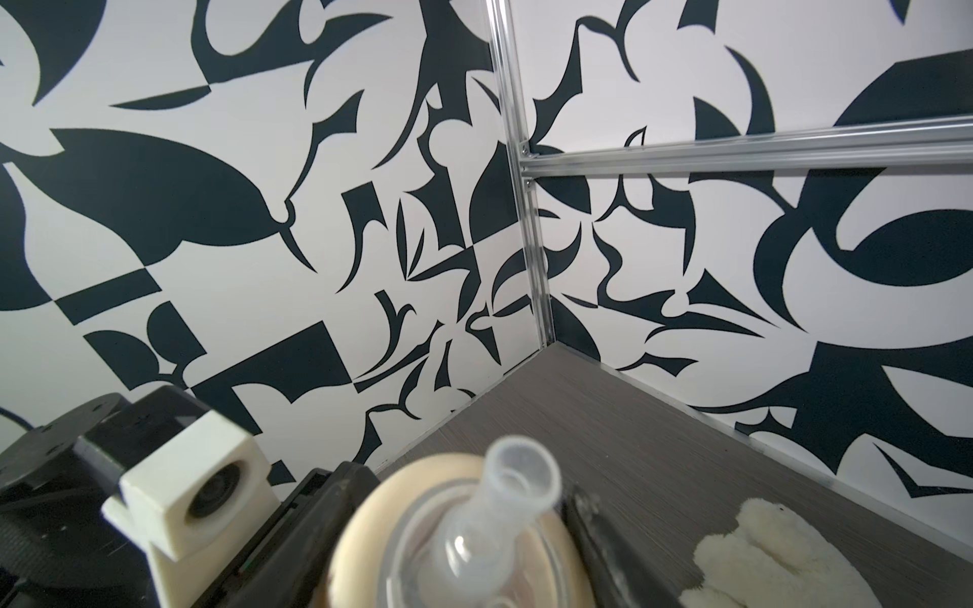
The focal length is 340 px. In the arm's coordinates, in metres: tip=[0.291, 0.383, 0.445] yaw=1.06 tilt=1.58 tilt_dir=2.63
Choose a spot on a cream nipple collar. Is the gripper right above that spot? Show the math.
Cream nipple collar: pixel (358, 543)
Where the gripper would land: (470, 501)
Error right in the picture ≈ -0.022 m
Error up in the picture ≈ -0.017 m
Picture right, in the arm's axes = (cos(yaw), sin(yaw)) = (cos(1.06), sin(1.06)) = (0.489, 0.872)
Picture up, in the arm's axes = (-sin(yaw), cos(yaw)) = (-0.872, 0.489)
Move = error right · picture right + error up · picture up = -0.022 · (0.489, 0.872) + (-0.017) · (-0.872, 0.489) = (0.004, -0.027) m
New position = tip + move = (0.291, 0.383) + (0.004, -0.027) = (0.295, 0.356) m
Length of the move = √(0.004² + (-0.027)²) = 0.027 m
Lined up (within 0.02 m)? 0.027 ≥ 0.02, so no
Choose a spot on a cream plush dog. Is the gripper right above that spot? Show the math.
Cream plush dog: pixel (789, 553)
Where the gripper would land: (470, 501)
Error right in the picture ≈ 0.223 m
Error up in the picture ≈ 0.127 m, ignoring height (the point only appears below the landing spot because of the viewpoint)
Picture right, in the arm's axes = (cos(yaw), sin(yaw)) = (cos(1.06), sin(1.06)) = (0.489, 0.872)
Picture up, in the arm's axes = (-sin(yaw), cos(yaw)) = (-0.872, 0.489)
Move = error right · picture right + error up · picture up = 0.223 · (0.489, 0.872) + 0.127 · (-0.872, 0.489) = (-0.002, 0.257) m
New position = tip + move = (0.291, 0.383) + (-0.002, 0.257) = (0.289, 0.640) m
Length of the move = √((-0.002)² + 0.257²) = 0.257 m
Lined up (within 0.02 m)? 0.257 ≥ 0.02, so no
